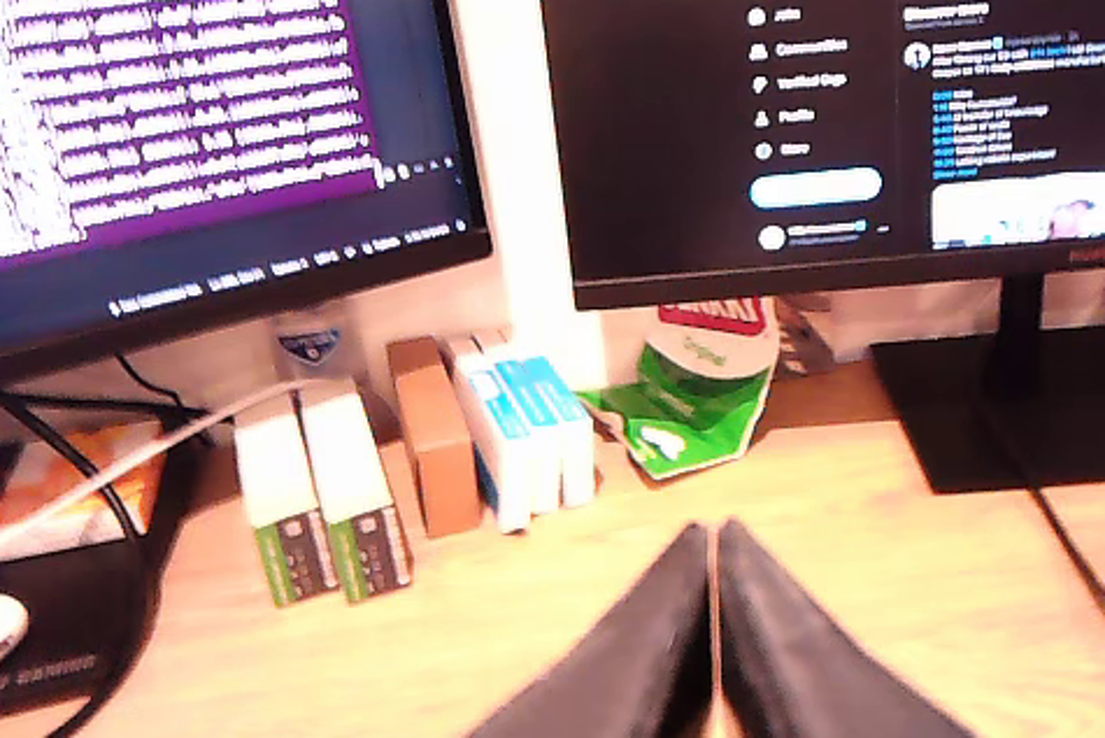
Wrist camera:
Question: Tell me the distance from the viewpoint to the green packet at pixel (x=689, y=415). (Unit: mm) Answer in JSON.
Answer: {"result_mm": 649}

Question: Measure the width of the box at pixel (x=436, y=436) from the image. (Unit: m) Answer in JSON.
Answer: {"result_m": 0.031}

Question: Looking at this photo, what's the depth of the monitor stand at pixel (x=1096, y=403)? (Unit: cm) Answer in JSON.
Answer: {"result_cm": 63.7}

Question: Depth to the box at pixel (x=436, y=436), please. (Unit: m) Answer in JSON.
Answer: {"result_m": 0.559}

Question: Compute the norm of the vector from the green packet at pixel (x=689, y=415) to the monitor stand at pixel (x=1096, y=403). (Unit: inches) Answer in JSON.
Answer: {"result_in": 9.7}

